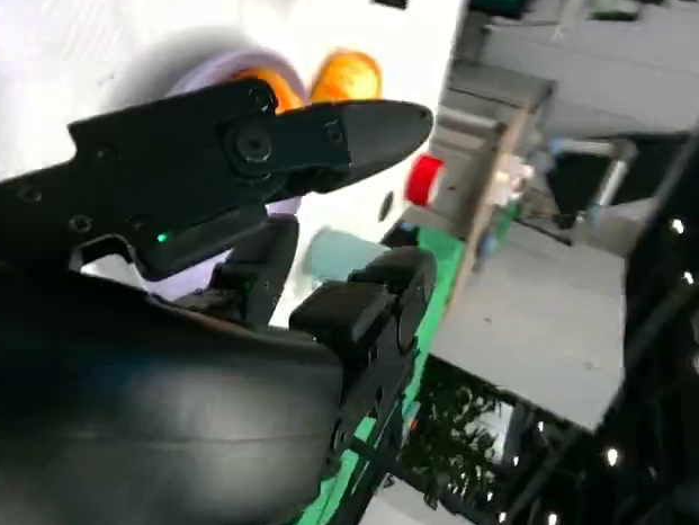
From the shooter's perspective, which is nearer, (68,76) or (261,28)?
(68,76)

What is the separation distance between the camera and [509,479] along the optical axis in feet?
15.41

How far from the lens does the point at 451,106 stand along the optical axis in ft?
6.67

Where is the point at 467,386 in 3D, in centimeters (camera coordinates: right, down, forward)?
(117.5, 123.9, 438.6)

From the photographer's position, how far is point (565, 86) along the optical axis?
2720 millimetres

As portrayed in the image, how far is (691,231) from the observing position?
11.273 ft

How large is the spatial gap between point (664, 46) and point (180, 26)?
3.05 meters

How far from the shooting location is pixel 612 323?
2.71 meters

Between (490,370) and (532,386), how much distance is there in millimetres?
268

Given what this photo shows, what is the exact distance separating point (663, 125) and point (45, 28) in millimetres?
3216

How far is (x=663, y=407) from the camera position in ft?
11.65

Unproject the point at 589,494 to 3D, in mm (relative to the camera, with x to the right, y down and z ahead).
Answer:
(2330, 2254, 4250)

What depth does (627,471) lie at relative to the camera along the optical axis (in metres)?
3.85

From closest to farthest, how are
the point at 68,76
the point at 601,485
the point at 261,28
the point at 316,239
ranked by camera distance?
the point at 68,76 → the point at 261,28 → the point at 316,239 → the point at 601,485

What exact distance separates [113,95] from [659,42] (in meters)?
3.09

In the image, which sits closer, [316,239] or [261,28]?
[261,28]

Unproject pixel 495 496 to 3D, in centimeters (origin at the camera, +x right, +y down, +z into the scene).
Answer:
(154.4, 247.1, 462.4)

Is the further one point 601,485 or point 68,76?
point 601,485

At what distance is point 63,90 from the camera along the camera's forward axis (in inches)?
8.24

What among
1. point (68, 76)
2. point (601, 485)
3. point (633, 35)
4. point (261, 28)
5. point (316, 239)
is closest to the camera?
point (68, 76)

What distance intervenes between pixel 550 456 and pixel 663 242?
8.059 feet

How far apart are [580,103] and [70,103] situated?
310.4 cm

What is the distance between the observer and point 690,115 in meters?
2.53
